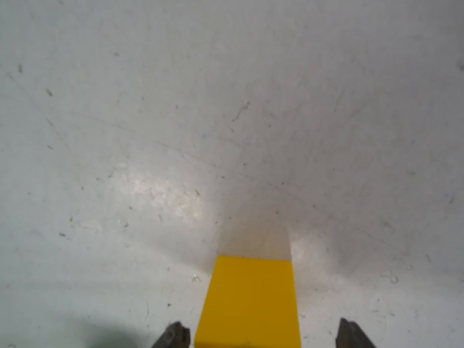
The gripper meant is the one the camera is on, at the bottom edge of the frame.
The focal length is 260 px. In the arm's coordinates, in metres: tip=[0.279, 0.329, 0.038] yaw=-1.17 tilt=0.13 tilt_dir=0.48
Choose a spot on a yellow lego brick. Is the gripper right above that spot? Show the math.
Yellow lego brick: at (250, 318)
Spot straight below the gripper: (265, 338)
Error right in the image ≈ -0.005 m
Error up in the image ≈ 0.013 m
Image right, in the arm's axes = (cos(yaw), sin(yaw)) = (cos(-1.17), sin(-1.17)) = (0.390, -0.921)
Image up, in the arm's axes = (-sin(yaw), cos(yaw)) = (0.921, 0.390)
Move = error right × image right + error up × image up = -0.005 × (0.390, -0.921) + 0.013 × (0.921, 0.390) = (0.010, 0.010) m
Target = tip + move = (0.279, 0.329) + (0.010, 0.010) = (0.289, 0.339) m
Length of the move = √(0.010² + 0.010²) = 0.014 m
Lined up (within 0.02 m)? 0.014 < 0.02, so yes
